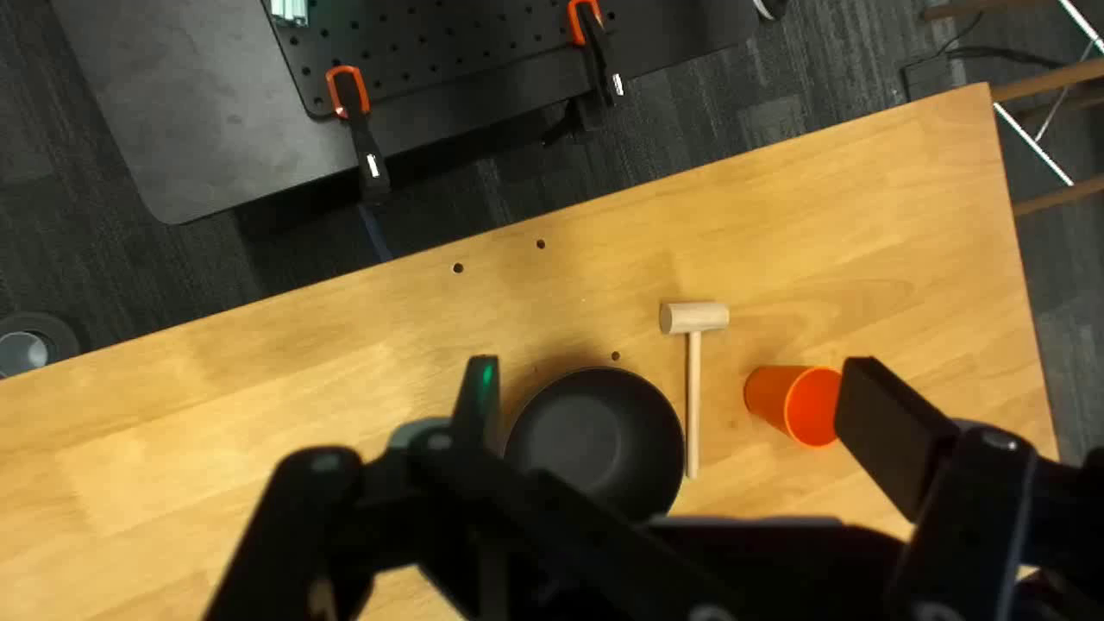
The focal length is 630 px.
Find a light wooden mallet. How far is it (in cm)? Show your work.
Position in the image: (692, 317)
Edges: (694, 303), (694, 477)
Apparent size = 477 - 303 = 174 px
Actual size ≈ 18.3 cm
Depth = focal length × actual size / apparent size = 630 × 18.3 / 174 = 66.3 cm
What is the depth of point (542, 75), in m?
0.62
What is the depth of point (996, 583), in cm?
7.4
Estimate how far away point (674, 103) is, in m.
1.54
